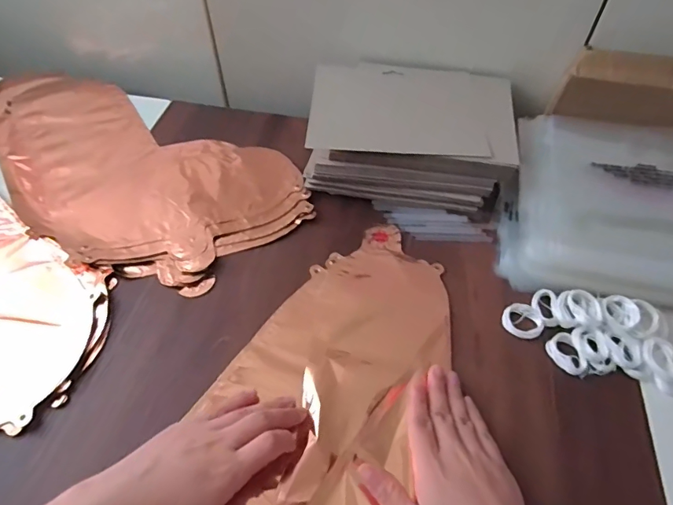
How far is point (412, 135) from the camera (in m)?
0.50
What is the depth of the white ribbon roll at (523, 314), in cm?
41.4
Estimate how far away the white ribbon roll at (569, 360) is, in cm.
39.4
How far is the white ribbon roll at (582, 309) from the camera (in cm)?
41.6
